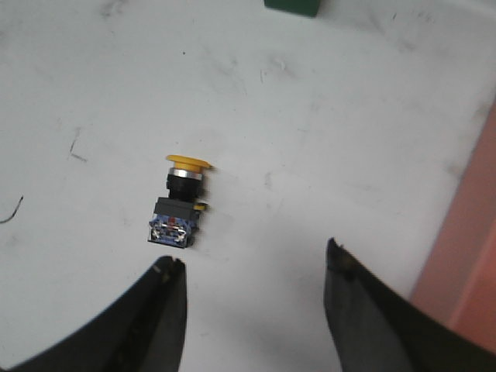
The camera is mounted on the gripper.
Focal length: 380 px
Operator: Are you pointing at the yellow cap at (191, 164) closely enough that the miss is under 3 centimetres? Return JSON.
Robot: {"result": false}
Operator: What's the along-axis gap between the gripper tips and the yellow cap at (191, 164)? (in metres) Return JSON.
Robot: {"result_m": 0.204}
